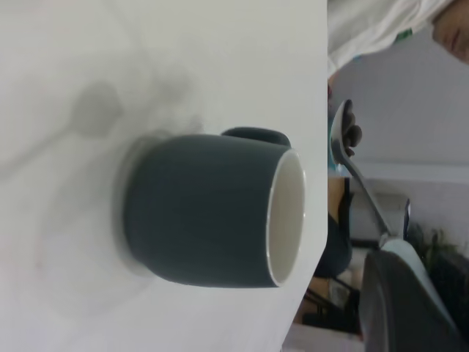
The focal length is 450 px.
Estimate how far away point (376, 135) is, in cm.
193.9
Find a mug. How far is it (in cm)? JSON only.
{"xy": [214, 203], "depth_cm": 23.7}
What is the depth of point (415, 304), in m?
0.10
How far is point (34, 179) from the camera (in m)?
0.20
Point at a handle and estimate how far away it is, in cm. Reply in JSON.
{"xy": [243, 132], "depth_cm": 30.9}
